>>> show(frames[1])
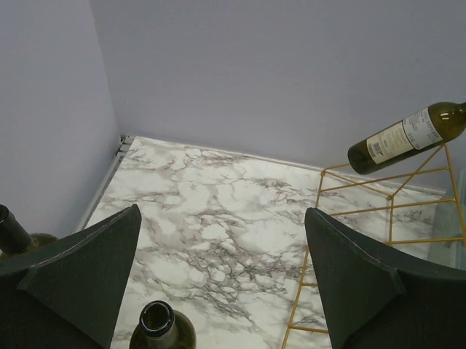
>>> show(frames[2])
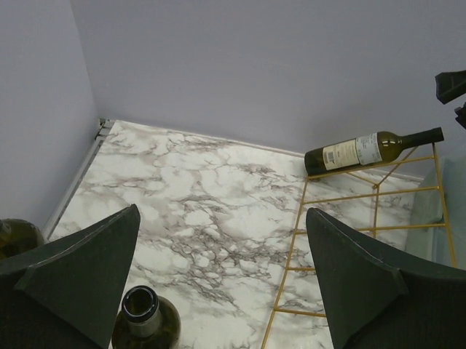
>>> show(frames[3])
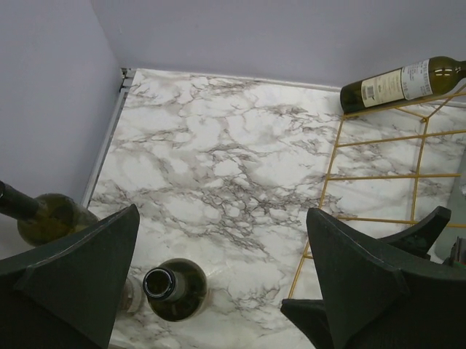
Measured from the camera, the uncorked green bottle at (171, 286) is 24.9 cm away.
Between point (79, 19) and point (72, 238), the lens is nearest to point (72, 238).
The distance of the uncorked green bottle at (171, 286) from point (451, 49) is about 72.1 cm.
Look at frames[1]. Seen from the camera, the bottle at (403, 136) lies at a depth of 52.4 cm.
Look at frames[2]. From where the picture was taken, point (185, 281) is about 52.9 cm away.
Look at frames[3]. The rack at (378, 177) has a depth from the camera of 61.6 cm.
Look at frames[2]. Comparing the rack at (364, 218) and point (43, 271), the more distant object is the rack at (364, 218).
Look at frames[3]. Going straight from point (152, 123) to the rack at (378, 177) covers 52.0 cm.
